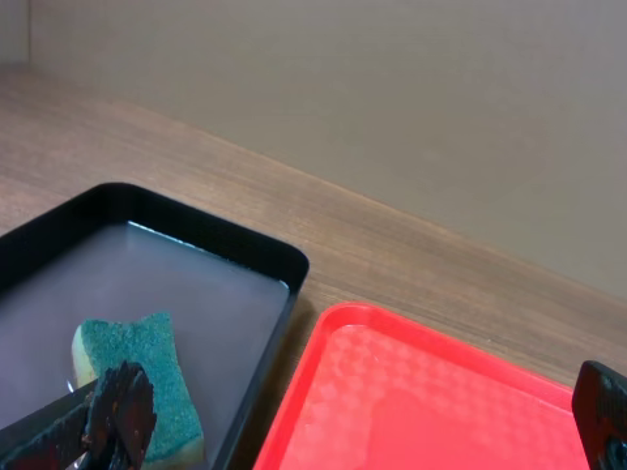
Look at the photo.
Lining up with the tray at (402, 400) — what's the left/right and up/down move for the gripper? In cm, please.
right 3.1, down 18.2

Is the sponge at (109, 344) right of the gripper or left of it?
left

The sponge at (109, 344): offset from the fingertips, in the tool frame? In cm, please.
left 14.8, down 9.2, forward 12.2

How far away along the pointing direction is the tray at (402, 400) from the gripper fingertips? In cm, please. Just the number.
16.4

